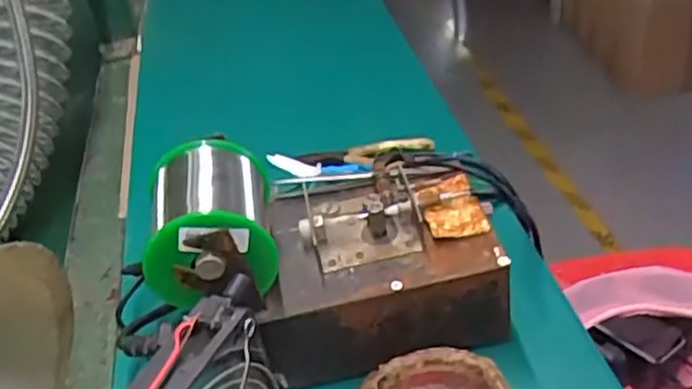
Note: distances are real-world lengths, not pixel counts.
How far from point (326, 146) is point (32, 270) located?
127.4 cm

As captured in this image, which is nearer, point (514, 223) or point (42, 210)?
point (514, 223)

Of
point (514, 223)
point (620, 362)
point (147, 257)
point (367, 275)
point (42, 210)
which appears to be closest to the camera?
point (147, 257)

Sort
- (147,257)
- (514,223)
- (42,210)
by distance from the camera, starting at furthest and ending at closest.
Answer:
(42,210) > (514,223) > (147,257)

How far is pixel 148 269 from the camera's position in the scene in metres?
0.369

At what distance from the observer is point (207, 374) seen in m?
0.310

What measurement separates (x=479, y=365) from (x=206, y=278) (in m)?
0.156

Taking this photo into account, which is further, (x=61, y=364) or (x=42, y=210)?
(x=42, y=210)

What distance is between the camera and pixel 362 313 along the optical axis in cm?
40.2

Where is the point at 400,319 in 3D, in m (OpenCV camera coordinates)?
(0.032, 0.074, 0.408)

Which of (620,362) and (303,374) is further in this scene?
(620,362)

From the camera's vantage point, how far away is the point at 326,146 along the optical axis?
161.7cm

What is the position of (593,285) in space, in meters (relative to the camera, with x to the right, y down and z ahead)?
(0.266, 0.098, 0.737)

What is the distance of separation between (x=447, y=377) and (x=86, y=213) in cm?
35.6

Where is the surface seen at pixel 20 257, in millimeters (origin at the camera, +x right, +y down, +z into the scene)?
(-156, 30, 344)

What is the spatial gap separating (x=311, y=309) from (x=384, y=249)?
0.193 ft

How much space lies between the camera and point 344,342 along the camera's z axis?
1.358ft

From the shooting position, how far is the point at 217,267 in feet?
1.211

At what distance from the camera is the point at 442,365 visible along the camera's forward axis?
0.397 m

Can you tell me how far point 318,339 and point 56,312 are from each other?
0.149m

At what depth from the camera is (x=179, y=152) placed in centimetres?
42.2

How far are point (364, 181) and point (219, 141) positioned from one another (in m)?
0.109

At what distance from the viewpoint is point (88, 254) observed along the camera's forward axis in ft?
1.862
